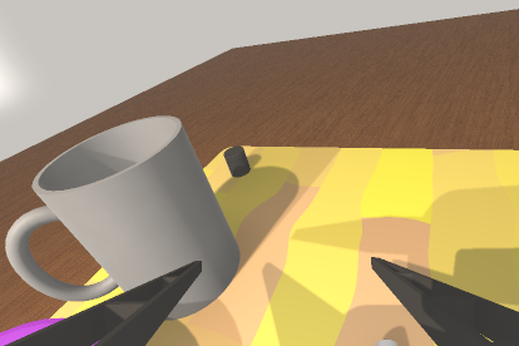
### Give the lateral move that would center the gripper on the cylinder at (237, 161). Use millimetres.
left by 50 millimetres

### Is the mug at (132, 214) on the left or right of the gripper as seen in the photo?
left

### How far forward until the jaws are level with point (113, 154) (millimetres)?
47 millimetres

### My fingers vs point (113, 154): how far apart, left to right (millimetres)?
left by 122 millimetres

